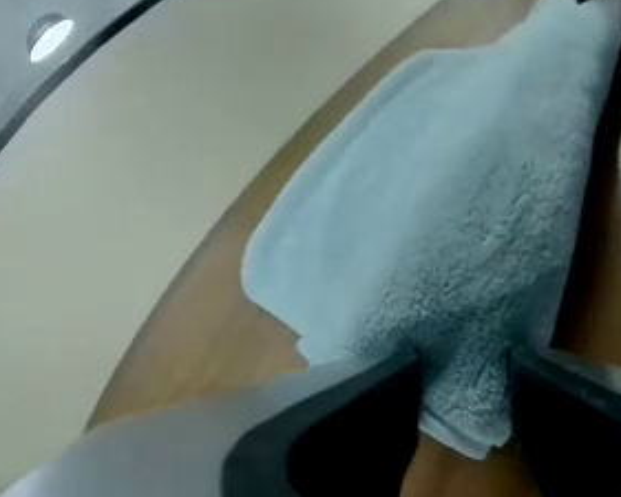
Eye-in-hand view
From where the camera is, is the point at 195,345 the more distant one compared to the towel seen at 451,186?
Answer: yes
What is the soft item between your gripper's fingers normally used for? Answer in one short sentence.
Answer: It is normally used for drying or wiping things.
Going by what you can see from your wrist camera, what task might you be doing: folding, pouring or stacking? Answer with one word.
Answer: Folding
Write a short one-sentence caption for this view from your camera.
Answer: A gripper holds a fluffy light blue cloth over a brown surface.
